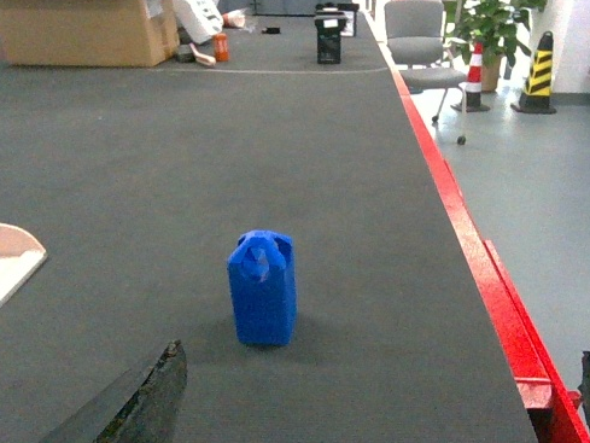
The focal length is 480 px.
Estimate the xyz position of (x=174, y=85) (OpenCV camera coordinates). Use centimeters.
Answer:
(-31.6, -35.9, 131.9)

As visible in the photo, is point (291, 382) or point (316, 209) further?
point (316, 209)

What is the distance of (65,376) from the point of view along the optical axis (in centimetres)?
39.6

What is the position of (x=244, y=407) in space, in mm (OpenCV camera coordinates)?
(-37, 138, 354)

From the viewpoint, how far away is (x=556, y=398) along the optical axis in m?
0.343

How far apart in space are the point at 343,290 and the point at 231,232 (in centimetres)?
18.5

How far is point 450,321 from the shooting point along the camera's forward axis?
1.403 ft

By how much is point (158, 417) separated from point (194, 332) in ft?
1.185

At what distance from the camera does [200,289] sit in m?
0.494

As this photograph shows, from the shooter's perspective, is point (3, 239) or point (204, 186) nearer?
point (3, 239)

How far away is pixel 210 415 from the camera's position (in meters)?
0.350

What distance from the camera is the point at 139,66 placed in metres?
1.542

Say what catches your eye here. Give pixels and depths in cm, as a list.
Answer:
- red strip (473, 249): 55.3 cm

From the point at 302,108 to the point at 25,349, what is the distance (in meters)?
0.813

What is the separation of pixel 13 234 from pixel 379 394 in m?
0.436

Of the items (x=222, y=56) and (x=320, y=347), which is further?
(x=222, y=56)

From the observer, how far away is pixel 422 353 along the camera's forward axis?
0.394m

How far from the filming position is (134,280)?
51.4cm
